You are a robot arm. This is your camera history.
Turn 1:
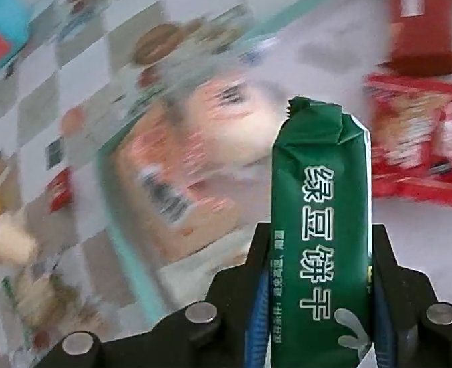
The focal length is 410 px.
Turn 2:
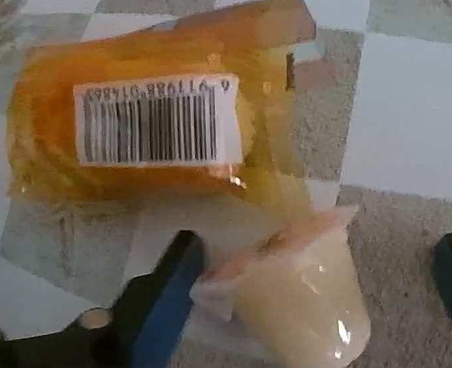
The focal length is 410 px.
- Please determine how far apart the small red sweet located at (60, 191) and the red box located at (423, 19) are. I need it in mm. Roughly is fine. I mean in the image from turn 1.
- Roughly 299 mm
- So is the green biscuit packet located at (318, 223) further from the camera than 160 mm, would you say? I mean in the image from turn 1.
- No
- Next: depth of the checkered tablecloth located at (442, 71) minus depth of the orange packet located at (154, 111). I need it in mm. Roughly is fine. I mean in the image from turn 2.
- Roughly 20 mm
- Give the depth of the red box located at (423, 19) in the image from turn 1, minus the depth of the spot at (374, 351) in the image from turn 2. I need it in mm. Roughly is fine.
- 105 mm
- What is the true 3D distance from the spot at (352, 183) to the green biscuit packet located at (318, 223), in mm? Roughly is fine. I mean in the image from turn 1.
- Roughly 13 mm
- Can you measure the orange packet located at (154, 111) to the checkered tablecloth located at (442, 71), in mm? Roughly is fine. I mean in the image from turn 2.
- Roughly 104 mm
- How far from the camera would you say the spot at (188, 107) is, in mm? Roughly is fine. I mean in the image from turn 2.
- Roughly 110 mm
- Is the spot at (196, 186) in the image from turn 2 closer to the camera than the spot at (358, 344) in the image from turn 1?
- No
